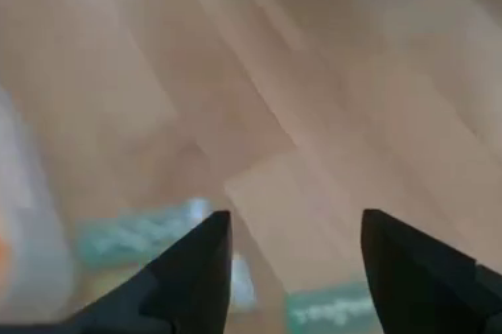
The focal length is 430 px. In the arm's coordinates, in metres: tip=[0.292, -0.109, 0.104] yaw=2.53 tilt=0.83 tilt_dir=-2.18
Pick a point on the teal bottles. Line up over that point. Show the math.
Teal bottles: at (140, 236)
Going straight down, the gripper lands at: (287, 301)
Gap right in the picture: about -0.071 m
Gap up in the picture: about 0.027 m
Picture right, in the arm's axes = (cos(yaw), sin(yaw)) = (cos(2.53), sin(2.53)) = (-0.819, 0.574)
Picture up, in the arm's axes = (-sin(yaw), cos(yaw)) = (-0.574, -0.819)
Move = gap right * picture right + gap up * picture up = -0.071 * (-0.819, 0.574) + 0.027 * (-0.574, -0.819) = (0.043, -0.063) m
New position = tip + move = (0.292, -0.109) + (0.043, -0.063) = (0.335, -0.172) m
Distance to move = sqrt(0.043^2 + (-0.063)^2) = 0.076 m
Lined up already (within 0.02 m)? 0.076 >= 0.02, so no
